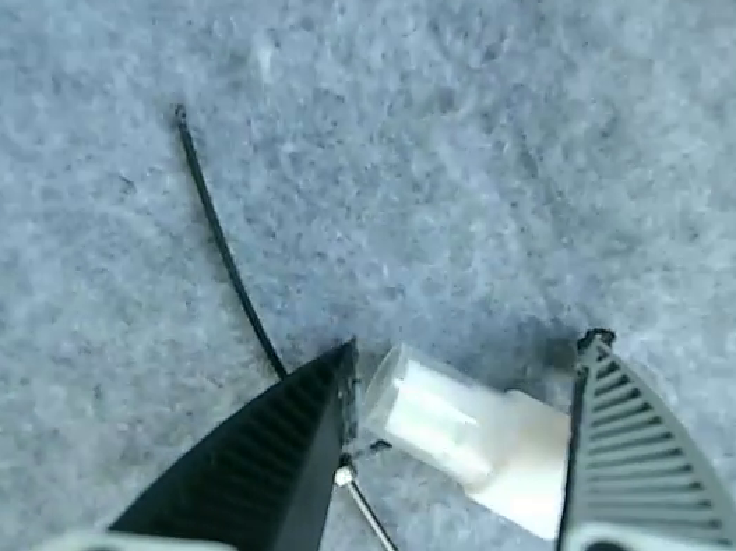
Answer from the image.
The spot at pixel (119, 172) lies at roughly 0.11 m from the camera.
Along the camera's viewing axis, the spot at pixel (476, 161) is 0.11 m out.
The spot at pixel (376, 43) lies at roughly 0.11 m from the camera.
In camera coordinates, the spot at pixel (168, 254) has a depth of 0.12 m.
